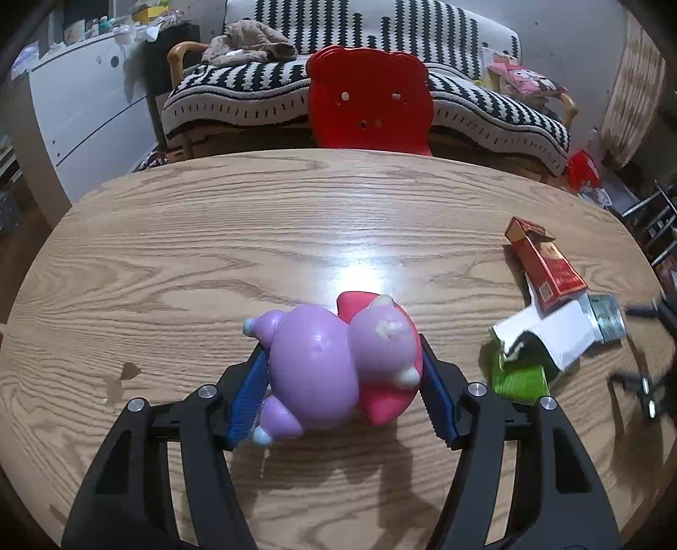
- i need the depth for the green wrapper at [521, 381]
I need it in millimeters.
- 114 mm
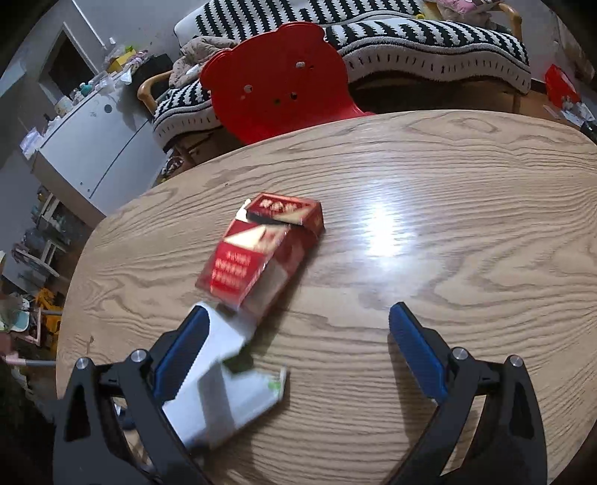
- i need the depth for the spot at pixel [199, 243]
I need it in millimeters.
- 215 mm
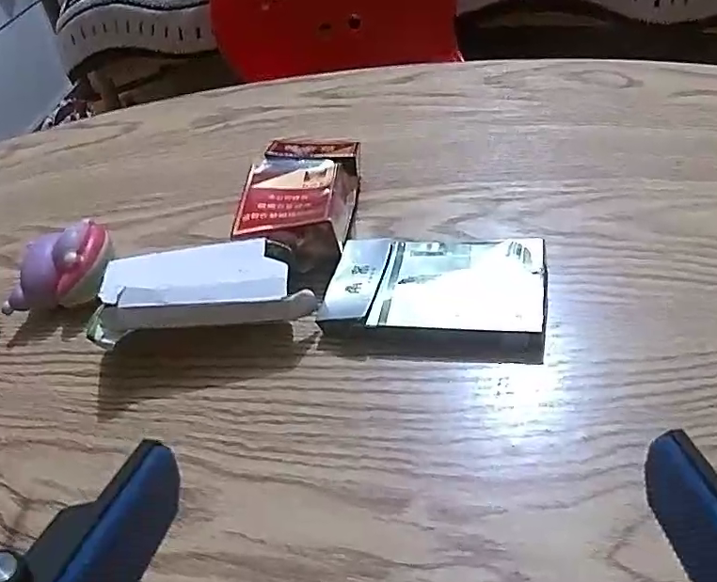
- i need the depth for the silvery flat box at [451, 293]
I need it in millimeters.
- 258 mm
